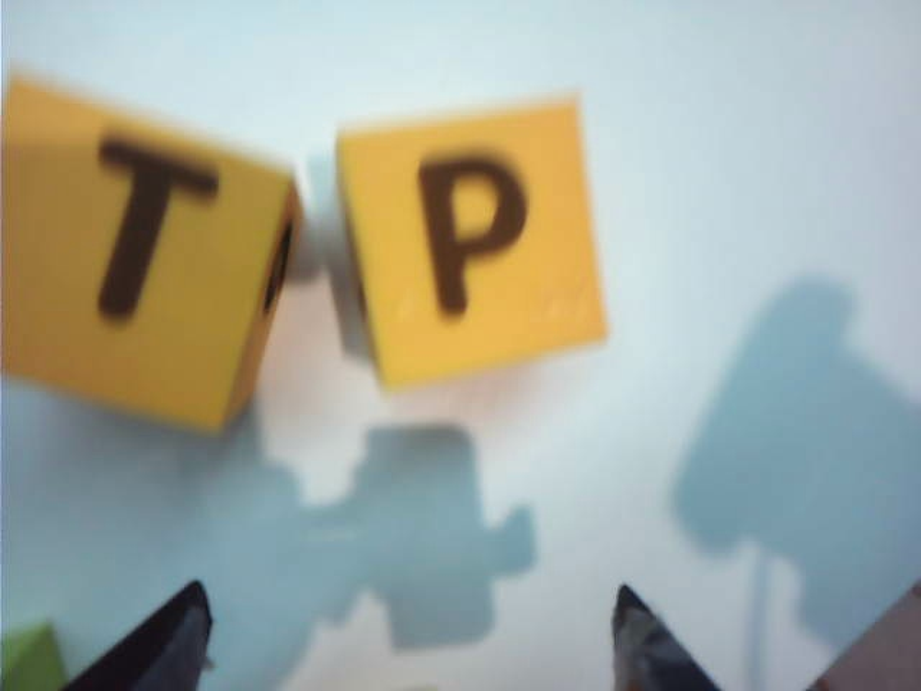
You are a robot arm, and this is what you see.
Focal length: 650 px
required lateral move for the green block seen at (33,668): Left
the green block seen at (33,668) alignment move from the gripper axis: Left 9.8 centimeters, then down 6.5 centimeters
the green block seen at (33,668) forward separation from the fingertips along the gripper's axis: 3.4 centimeters
